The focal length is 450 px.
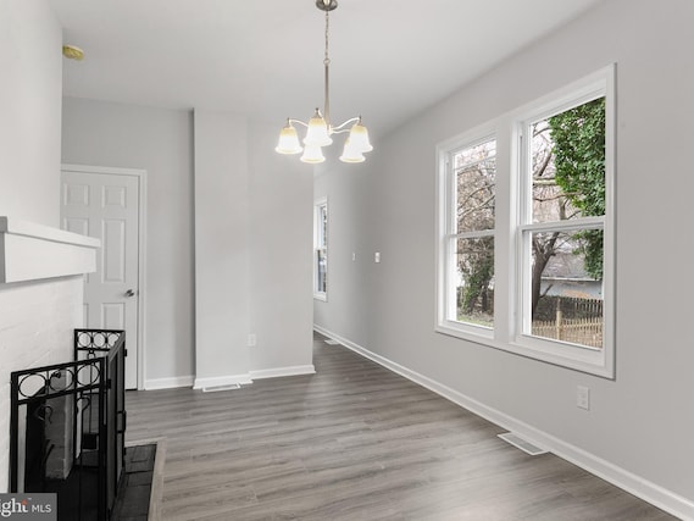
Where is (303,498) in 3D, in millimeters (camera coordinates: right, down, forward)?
(-221, 1208, 2292)

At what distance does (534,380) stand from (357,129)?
2000 millimetres

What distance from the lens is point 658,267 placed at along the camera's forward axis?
219 cm

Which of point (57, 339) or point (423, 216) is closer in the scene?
point (57, 339)

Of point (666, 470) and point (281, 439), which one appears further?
point (281, 439)

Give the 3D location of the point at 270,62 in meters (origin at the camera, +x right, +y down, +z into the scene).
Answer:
(-0.57, -1.47, 3.36)

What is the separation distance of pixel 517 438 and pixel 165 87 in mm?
3858

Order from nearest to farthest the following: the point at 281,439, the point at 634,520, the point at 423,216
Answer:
the point at 634,520 → the point at 281,439 → the point at 423,216

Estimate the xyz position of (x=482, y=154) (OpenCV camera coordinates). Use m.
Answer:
(1.12, -0.88, 3.69)

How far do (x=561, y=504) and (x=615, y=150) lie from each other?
187cm

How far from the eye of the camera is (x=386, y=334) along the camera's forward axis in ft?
16.9

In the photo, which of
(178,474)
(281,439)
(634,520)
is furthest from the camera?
(281,439)

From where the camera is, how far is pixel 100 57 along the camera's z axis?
331cm

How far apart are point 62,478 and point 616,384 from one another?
2.78 m

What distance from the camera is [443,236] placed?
4089 mm

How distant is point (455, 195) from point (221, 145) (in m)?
2.30

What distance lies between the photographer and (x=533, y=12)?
261 cm

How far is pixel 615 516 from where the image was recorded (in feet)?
6.79

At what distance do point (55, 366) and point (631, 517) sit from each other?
2.60 meters

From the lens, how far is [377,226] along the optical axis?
533cm

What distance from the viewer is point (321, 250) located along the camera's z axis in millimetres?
7566

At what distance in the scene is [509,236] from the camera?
323cm

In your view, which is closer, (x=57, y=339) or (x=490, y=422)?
(x=57, y=339)
